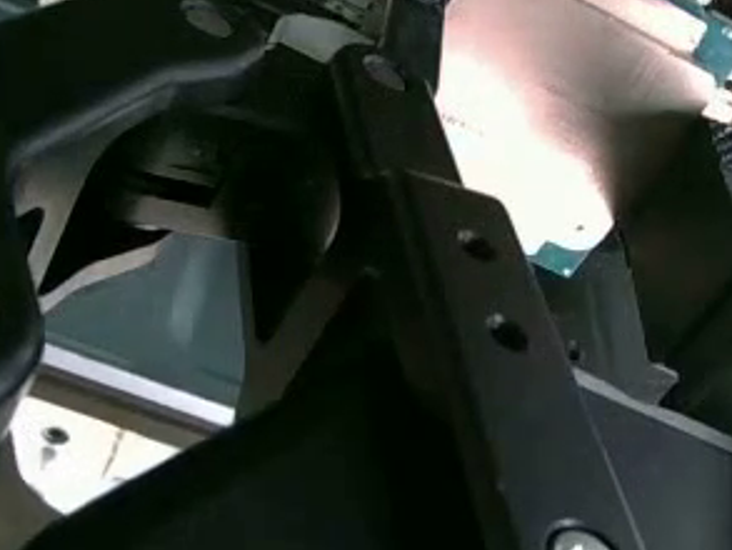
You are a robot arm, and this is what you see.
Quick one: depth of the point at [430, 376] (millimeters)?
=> 75 mm.
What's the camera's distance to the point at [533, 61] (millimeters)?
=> 138 mm.
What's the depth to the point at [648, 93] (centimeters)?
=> 13.9 cm.
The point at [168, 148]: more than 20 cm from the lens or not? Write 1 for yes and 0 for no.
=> 0
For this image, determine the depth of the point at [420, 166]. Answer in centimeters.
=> 9.7 cm.
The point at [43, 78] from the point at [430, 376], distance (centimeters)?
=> 4.3 cm.
